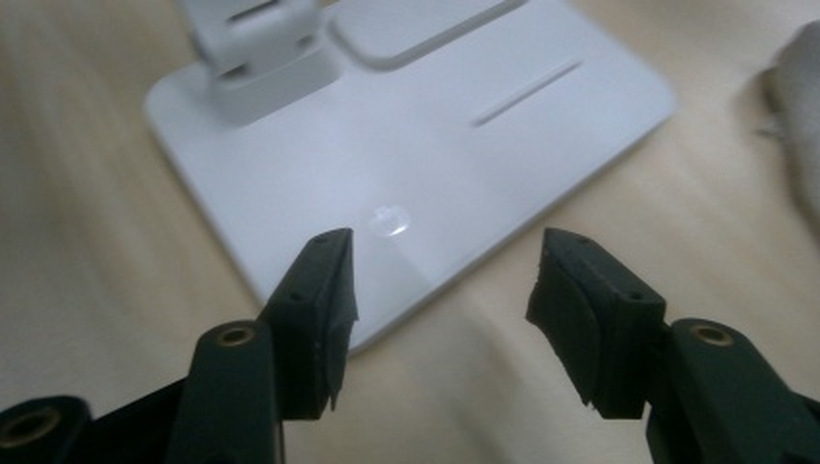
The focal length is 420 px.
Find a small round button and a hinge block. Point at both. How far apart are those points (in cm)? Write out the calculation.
Small round button: pixel (387, 221), depth ≈ 13.2 cm
Hinge block: pixel (262, 49), depth ≈ 13.2 cm
Offset across the image ≈ 6.7 cm
Depth offset = 13.2 − 13.2 = 0.0 cm
Total distance = √(offset across the image² + depth offset²) = √(6.7² + 0.0²) = 6.7 cm
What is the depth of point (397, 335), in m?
0.131
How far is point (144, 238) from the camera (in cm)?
14.3
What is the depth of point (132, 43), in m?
0.186
